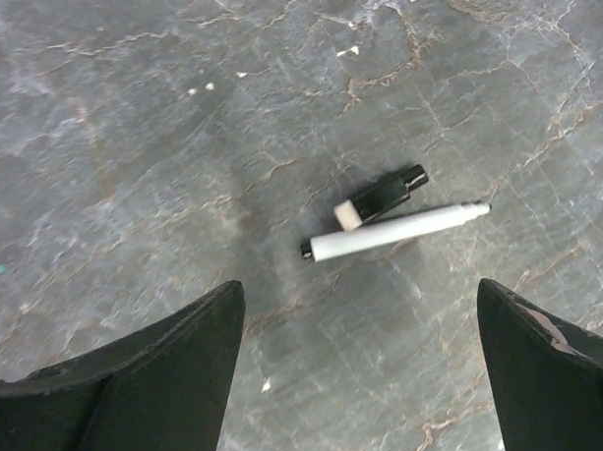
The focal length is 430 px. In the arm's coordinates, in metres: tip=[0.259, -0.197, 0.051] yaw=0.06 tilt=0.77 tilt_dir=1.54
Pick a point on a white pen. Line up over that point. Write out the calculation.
White pen: pixel (329, 246)
Spot straight below the gripper: (352, 269)
Gap right in the picture: about -0.010 m
Gap up in the picture: about 0.012 m
Picture right, in the arm's axes = (cos(yaw), sin(yaw)) = (cos(0.06), sin(0.06)) = (0.998, 0.060)
Picture up, in the arm's axes = (-sin(yaw), cos(yaw)) = (-0.060, 0.998)
Move = gap right * picture right + gap up * picture up = -0.010 * (0.998, 0.060) + 0.012 * (-0.060, 0.998) = (-0.011, 0.011) m
Target = tip + move = (0.259, -0.197) + (-0.011, 0.011) = (0.248, -0.186) m
Distance to move = sqrt((-0.011)^2 + 0.011^2) = 0.016 m
Already lined up (within 0.02 m)? 0.016 < 0.02, so yes
